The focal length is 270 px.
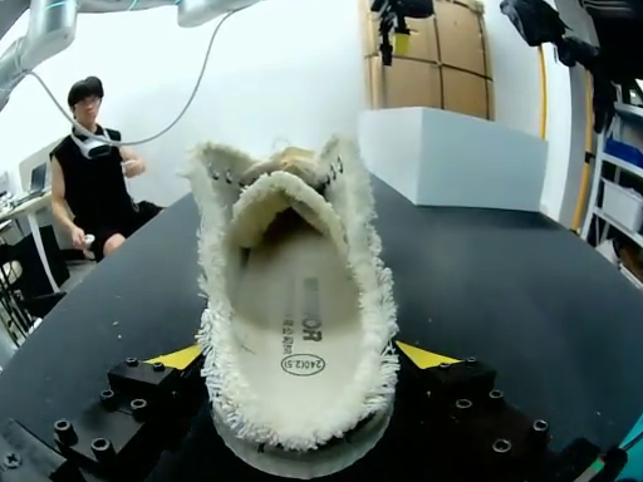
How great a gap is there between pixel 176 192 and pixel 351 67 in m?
1.327

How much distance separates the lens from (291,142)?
4.763 feet

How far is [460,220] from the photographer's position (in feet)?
1.042

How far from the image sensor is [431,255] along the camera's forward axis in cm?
23.2

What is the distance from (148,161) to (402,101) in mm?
1583

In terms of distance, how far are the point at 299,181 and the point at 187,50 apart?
1.724 meters

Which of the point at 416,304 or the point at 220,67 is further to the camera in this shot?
the point at 220,67

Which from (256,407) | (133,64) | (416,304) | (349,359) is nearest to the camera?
(256,407)

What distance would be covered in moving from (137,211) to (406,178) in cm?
127.6

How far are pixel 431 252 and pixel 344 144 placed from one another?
15.3 cm

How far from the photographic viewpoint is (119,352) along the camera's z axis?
114mm

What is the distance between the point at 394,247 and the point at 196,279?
177mm

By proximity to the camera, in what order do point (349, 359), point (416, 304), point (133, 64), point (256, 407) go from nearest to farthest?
point (256, 407), point (349, 359), point (416, 304), point (133, 64)

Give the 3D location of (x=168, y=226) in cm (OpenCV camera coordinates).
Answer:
(-19.3, -2.0, 29.8)

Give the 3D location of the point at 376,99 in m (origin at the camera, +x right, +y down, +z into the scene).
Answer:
(0.295, -0.745, 1.242)

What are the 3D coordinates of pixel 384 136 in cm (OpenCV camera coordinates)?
(12.2, -19.9, 46.8)

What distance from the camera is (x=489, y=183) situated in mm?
357

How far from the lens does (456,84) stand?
3.922 feet

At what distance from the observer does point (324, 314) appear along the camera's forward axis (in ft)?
0.405

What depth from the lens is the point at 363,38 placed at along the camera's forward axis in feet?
3.833

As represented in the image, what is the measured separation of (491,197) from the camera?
0.368m

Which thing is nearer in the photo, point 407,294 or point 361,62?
point 407,294
